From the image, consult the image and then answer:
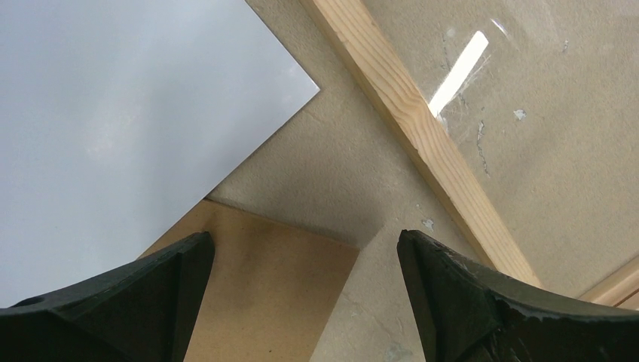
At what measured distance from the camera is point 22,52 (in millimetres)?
124

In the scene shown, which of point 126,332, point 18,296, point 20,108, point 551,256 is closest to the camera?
point 126,332

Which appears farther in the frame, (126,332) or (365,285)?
(365,285)

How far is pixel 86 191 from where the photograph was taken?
5.53 inches

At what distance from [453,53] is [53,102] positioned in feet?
0.566

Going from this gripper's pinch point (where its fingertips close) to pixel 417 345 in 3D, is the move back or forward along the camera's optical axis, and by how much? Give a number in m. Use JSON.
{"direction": "forward", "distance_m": 0.047}

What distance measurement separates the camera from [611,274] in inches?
7.92

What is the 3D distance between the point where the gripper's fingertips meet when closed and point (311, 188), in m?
0.025

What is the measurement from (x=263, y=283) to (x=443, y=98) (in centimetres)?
12.6

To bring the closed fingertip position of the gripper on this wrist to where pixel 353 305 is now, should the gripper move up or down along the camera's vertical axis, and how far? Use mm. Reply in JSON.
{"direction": "down", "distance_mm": 43}

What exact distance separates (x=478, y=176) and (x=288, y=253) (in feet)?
0.344

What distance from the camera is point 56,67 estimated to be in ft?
0.415

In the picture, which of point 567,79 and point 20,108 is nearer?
point 20,108

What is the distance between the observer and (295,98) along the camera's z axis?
143 mm

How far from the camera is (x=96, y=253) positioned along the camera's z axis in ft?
0.488

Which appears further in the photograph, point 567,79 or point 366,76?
point 567,79

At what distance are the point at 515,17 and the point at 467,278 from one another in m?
0.128

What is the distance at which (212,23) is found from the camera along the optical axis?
0.130 metres

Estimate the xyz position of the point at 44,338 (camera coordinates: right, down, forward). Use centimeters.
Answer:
(-5.3, 2.9, 6.1)

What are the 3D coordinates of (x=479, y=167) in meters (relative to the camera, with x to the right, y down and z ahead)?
(0.080, -0.008, 0.166)

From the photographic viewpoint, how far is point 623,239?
195mm

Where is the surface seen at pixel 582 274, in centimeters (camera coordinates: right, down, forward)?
(15.9, 5.6, 19.8)

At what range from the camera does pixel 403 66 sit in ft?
0.441

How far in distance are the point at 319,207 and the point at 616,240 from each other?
0.184 m

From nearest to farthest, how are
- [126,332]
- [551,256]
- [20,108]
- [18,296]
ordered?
[126,332] < [20,108] < [18,296] < [551,256]

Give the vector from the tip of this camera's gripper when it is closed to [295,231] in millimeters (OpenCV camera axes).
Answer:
(-6, -2, 9)

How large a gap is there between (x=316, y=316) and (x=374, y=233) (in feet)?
0.180
